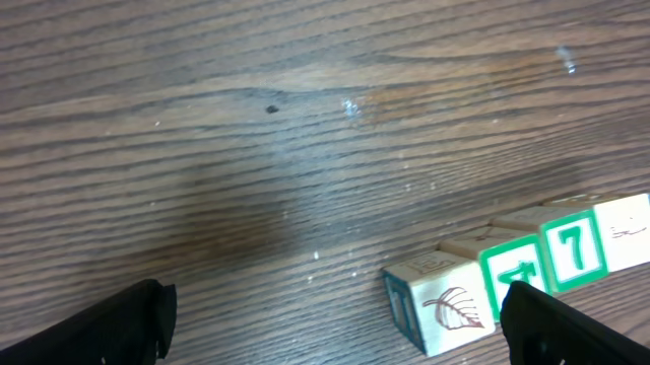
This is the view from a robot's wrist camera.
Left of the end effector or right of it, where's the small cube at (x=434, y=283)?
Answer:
Right
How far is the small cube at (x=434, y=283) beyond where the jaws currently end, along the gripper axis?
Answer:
Around 1.0 inches
